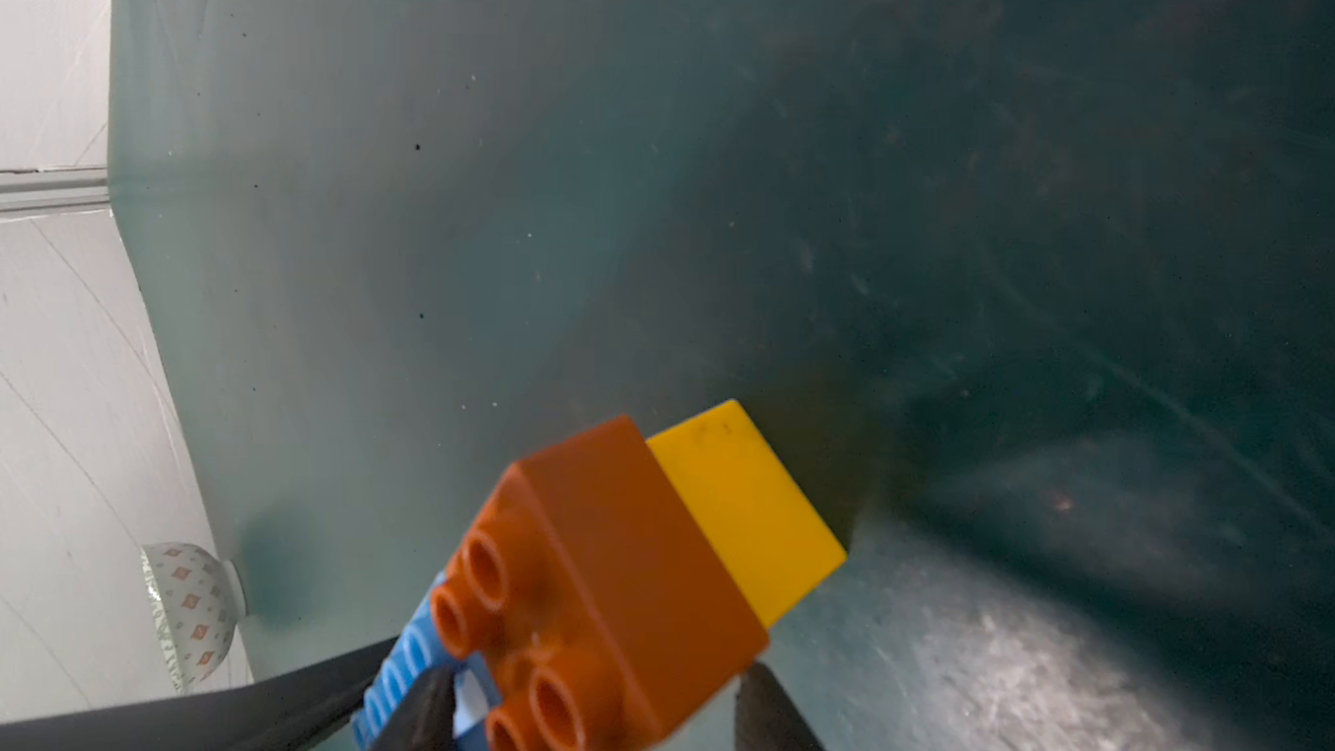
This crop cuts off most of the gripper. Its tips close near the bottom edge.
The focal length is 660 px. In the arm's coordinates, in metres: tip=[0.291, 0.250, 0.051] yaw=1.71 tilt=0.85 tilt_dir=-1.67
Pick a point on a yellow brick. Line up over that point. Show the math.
Yellow brick: at (763, 527)
Going straight down, the gripper lands at: (576, 711)
Offset right in the picture ≈ 0.009 m
Offset up in the picture ≈ 0.018 m
Picture right, in the arm's axes = (cos(yaw), sin(yaw)) = (cos(1.71), sin(1.71)) = (-0.139, 0.990)
Picture up, in the arm's axes = (-sin(yaw), cos(yaw)) = (-0.990, -0.139)
Move = offset right × picture right + offset up × picture up = 0.009 × (-0.139, 0.990) + 0.018 × (-0.990, -0.139) = (-0.019, 0.006) m
Target = tip + move = (0.291, 0.250) + (-0.019, 0.006) = (0.272, 0.256) m
Distance to move = √((-0.019)² + 0.006²) = 0.01992 m
Lined up before moving (within 0.02 m)? 0.01992 < 0.02, so yes
